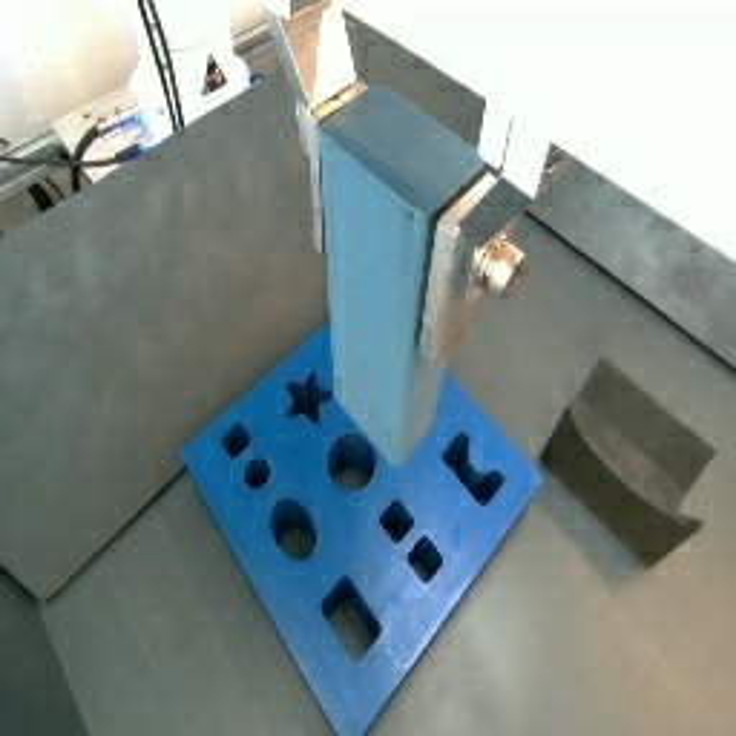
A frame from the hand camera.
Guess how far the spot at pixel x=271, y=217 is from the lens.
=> About 0.470 metres.
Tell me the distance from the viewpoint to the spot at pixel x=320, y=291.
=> About 0.516 metres.
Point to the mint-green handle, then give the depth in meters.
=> This photo doesn't show any mint-green handle.
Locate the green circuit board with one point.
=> The camera can't see the green circuit board from here.
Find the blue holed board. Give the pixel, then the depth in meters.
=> x=369, y=504, 0.378 metres
